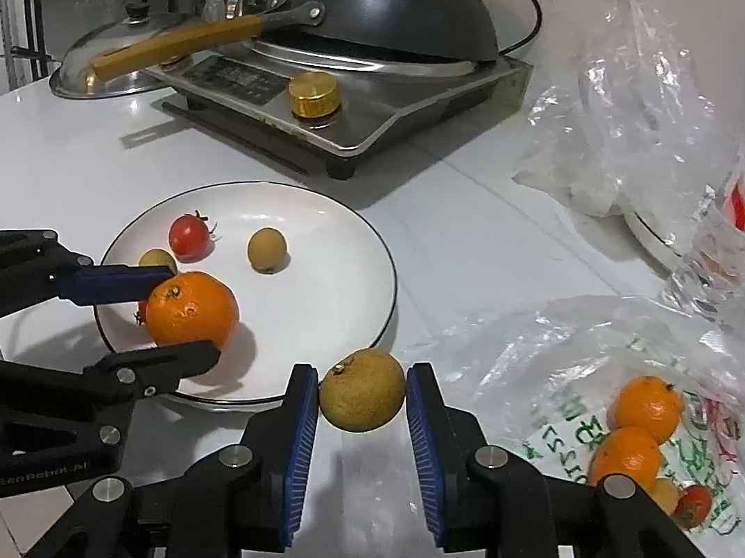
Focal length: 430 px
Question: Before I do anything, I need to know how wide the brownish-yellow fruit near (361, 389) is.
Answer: It measures about 1.0 in.

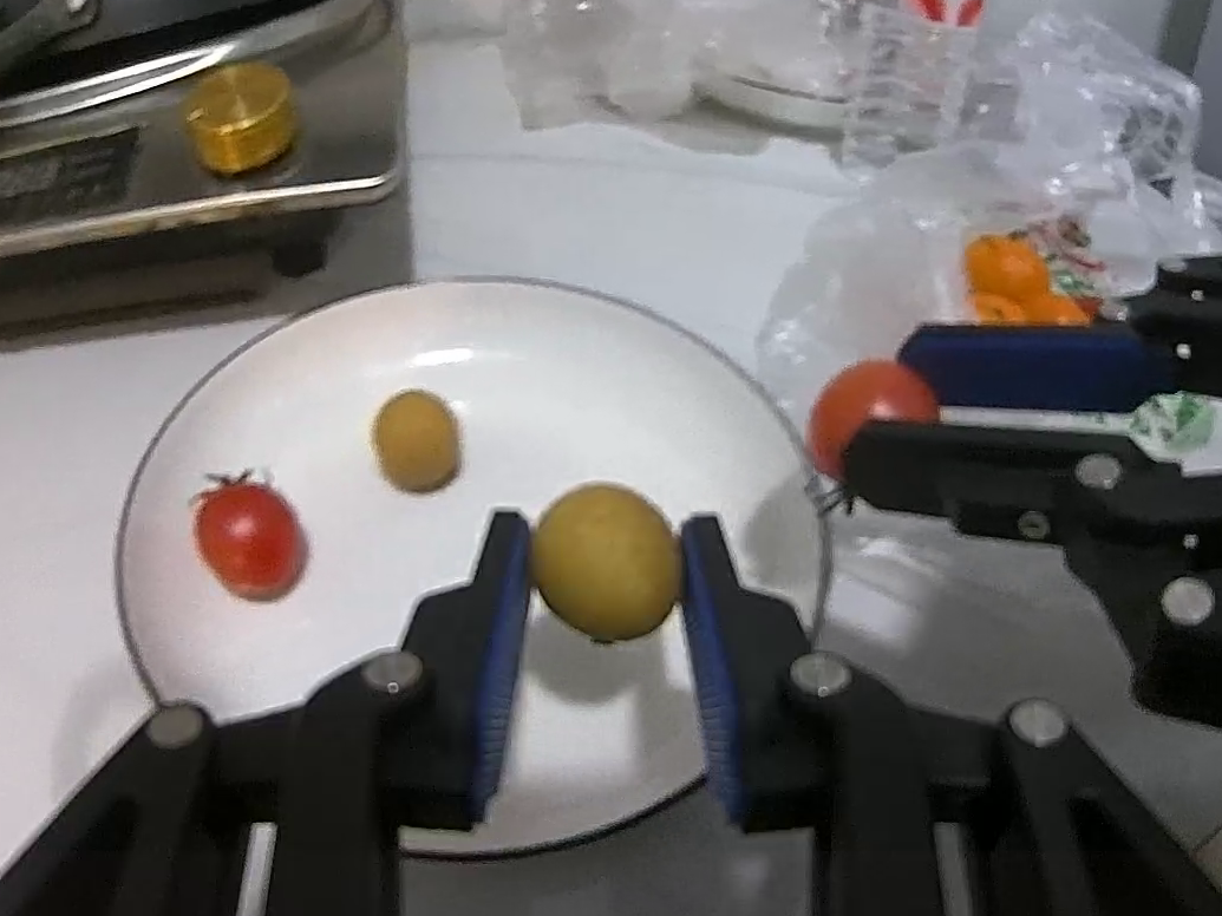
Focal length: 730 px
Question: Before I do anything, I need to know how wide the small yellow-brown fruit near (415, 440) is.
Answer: It measures about 1.0 in.

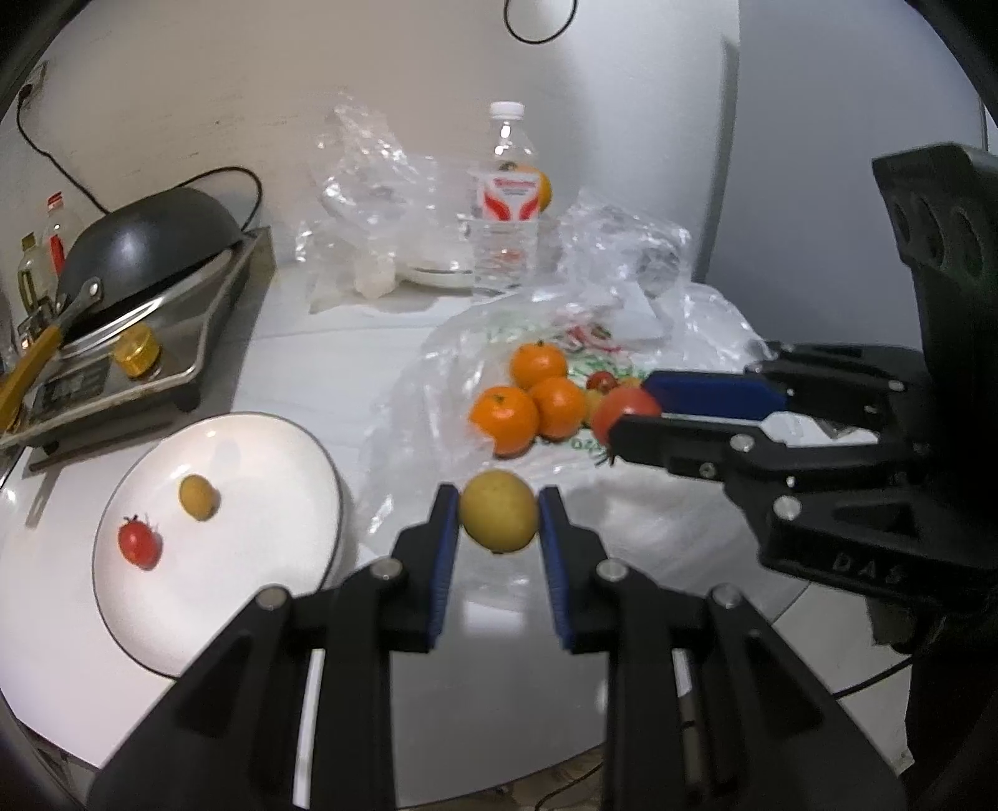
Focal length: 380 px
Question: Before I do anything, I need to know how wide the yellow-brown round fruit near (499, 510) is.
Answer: It measures about 0.9 in.

